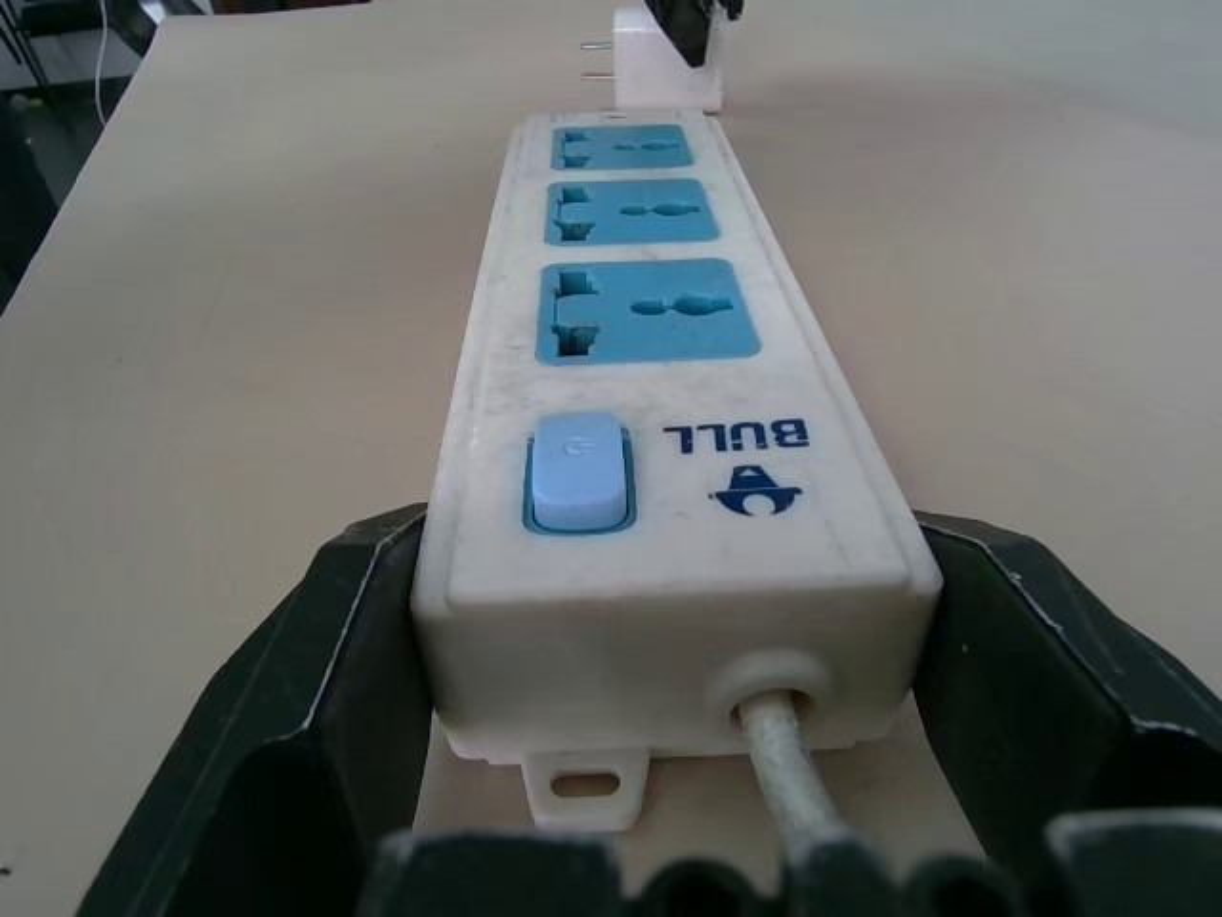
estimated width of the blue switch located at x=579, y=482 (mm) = 11
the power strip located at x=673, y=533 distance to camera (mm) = 81
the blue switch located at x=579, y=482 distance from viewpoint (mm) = 83
